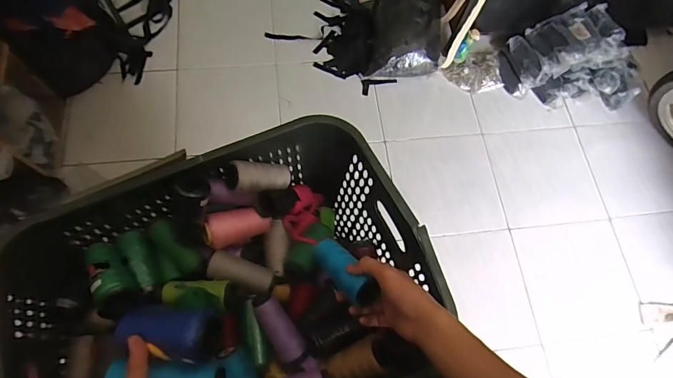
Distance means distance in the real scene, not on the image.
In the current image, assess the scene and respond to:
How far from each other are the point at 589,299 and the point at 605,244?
20.9 cm

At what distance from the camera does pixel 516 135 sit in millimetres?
1589

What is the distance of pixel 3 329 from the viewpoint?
50.4cm

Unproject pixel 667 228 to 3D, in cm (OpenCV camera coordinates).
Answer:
(121.8, 14.6, 148.8)

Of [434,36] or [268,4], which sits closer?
[434,36]

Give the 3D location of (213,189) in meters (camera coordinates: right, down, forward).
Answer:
(-0.196, 0.001, 0.648)

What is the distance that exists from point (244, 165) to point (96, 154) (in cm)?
112.8

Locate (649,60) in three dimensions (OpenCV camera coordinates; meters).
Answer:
(1.370, -0.562, 1.773)

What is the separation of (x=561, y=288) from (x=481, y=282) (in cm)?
27.0

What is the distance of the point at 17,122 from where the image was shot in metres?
1.264

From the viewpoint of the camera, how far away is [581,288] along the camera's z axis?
1.415 meters

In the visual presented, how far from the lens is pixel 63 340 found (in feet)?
2.034

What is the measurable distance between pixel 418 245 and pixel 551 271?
108.7cm

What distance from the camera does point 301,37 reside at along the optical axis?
1.692 meters

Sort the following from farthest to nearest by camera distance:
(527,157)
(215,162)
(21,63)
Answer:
(527,157) > (21,63) > (215,162)

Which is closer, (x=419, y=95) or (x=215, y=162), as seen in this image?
(x=215, y=162)

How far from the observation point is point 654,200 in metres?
1.525

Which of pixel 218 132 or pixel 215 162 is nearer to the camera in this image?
pixel 215 162

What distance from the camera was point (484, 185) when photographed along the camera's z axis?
1.501 meters

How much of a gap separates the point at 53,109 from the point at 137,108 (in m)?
0.279

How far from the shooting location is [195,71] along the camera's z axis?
161.4cm

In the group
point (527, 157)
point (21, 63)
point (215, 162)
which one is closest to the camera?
point (215, 162)

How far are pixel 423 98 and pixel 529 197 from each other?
563 millimetres
